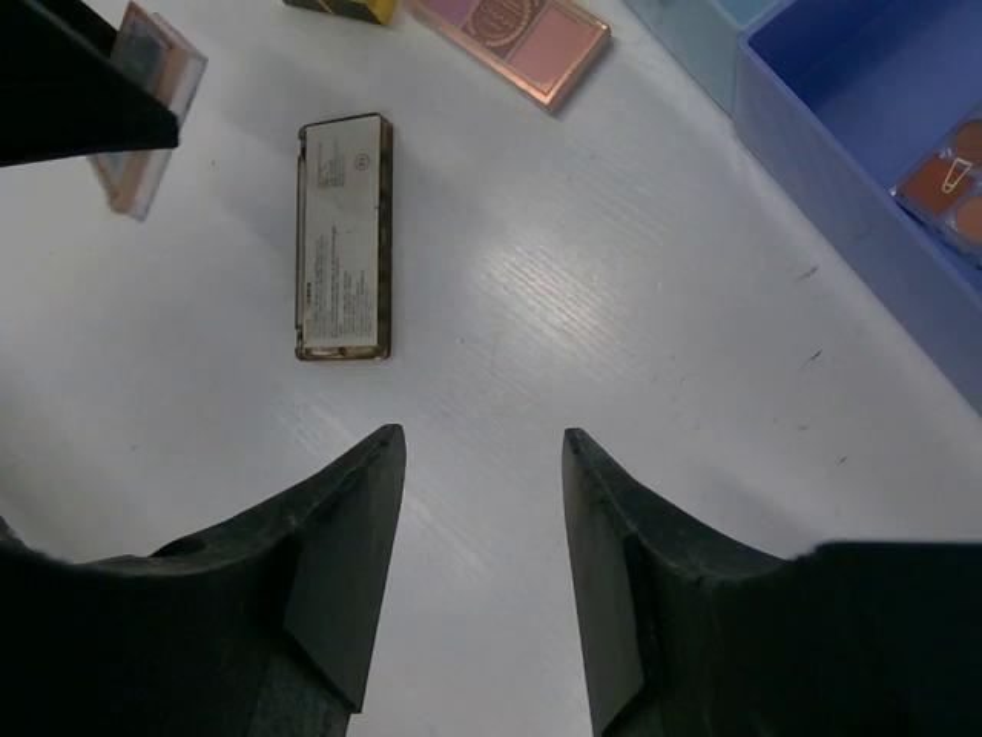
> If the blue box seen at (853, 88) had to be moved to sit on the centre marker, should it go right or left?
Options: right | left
left
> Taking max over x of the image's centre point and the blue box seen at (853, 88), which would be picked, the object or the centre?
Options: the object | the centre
the object
